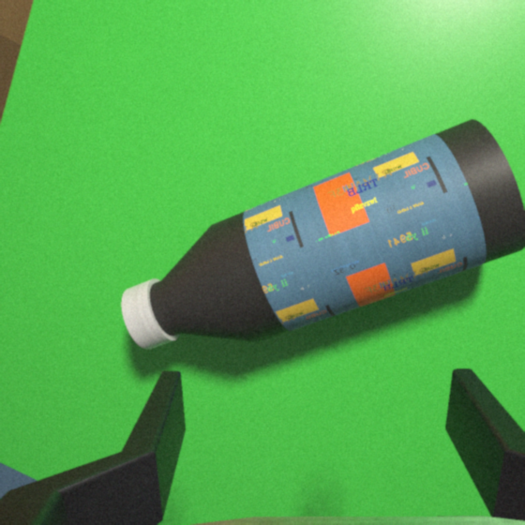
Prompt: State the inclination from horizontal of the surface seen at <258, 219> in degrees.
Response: 51

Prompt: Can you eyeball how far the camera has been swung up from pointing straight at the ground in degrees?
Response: 12

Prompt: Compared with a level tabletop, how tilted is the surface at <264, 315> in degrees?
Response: 32

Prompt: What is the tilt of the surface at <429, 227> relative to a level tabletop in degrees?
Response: 8

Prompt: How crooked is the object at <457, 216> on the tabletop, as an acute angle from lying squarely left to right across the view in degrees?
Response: 22

